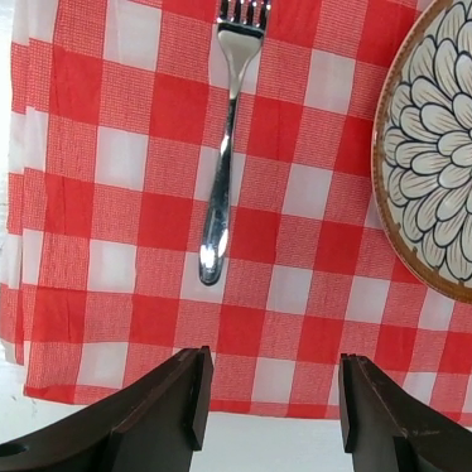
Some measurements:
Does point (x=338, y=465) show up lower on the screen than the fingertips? yes
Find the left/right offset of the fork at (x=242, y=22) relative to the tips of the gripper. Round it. 2 centimetres left
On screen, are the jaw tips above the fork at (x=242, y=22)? no
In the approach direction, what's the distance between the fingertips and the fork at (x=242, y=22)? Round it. approx. 20 centimetres
